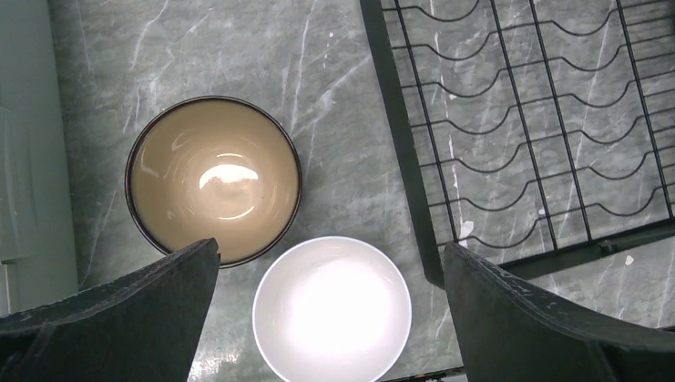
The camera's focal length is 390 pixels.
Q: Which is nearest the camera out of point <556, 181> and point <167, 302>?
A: point <167, 302>
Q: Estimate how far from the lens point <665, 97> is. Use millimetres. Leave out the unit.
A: 401
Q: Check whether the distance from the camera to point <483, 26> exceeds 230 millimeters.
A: yes
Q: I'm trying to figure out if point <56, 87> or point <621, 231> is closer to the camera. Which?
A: point <56, 87>
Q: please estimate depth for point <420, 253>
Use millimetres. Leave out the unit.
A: 363
